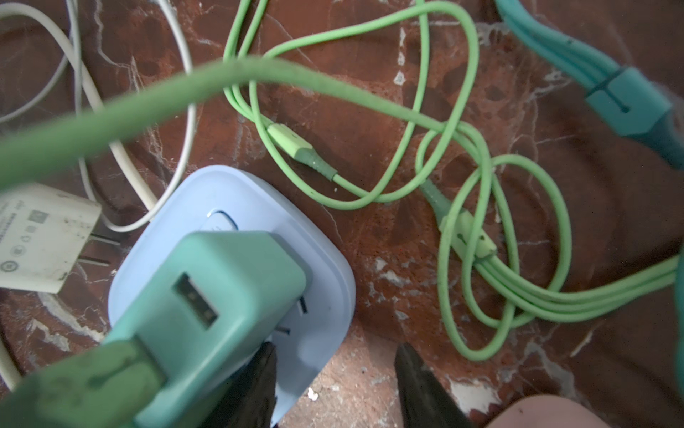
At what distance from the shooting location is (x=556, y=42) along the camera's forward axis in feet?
0.331

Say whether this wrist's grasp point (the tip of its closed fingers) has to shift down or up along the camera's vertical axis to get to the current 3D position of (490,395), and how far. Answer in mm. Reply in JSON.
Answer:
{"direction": "down", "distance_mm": 29}

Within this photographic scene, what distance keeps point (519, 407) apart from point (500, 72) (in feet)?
0.471

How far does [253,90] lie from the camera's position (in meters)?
0.124

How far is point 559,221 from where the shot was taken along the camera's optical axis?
4.14 inches

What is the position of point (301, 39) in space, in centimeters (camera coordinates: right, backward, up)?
(-1.7, -13.1, 8.9)

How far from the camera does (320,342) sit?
0.096 meters

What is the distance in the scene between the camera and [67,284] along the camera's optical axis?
15.5 centimetres

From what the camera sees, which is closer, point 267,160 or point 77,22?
point 267,160

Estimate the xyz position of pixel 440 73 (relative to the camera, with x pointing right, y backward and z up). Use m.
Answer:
(0.053, -0.121, 0.066)

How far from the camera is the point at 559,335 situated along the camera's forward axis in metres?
0.109

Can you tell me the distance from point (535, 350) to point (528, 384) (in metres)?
0.015

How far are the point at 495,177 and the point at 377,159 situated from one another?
5.6cm

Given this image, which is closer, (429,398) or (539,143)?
(429,398)

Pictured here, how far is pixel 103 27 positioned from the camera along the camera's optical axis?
157 millimetres

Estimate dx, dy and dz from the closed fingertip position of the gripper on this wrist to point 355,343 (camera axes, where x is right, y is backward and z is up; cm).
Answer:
(1.2, -2.9, -1.1)

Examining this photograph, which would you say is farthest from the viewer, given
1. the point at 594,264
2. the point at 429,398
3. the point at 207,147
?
the point at 207,147

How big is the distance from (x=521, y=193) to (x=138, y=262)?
0.181 metres

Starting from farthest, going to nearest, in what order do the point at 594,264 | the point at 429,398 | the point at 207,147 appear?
the point at 207,147, the point at 594,264, the point at 429,398

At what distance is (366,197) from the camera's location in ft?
0.364

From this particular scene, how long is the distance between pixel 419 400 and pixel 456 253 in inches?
2.68

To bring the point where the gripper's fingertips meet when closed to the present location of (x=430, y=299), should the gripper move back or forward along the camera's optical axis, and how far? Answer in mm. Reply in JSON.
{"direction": "forward", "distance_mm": 24}

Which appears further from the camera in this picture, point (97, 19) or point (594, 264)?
point (97, 19)

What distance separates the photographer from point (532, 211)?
112 millimetres

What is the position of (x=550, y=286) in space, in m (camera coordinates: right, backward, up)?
(0.096, -0.107, -0.030)

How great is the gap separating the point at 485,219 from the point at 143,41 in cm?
22.1

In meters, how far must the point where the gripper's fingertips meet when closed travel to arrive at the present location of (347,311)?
0.016
